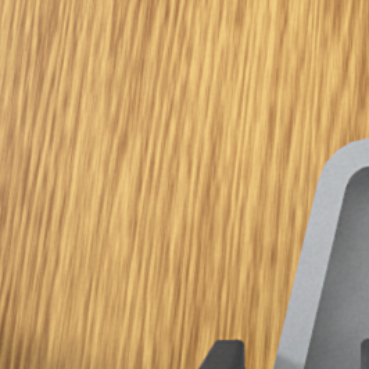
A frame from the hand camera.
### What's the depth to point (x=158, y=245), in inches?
Roughly 6.9 inches.

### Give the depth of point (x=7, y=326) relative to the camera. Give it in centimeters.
Estimated at 17.9 centimeters.

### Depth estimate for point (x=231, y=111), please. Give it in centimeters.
It's 17.9 centimeters away.

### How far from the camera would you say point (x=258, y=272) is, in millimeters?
About 169 millimeters.

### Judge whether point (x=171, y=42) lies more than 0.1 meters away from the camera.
yes

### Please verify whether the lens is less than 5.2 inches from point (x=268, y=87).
no

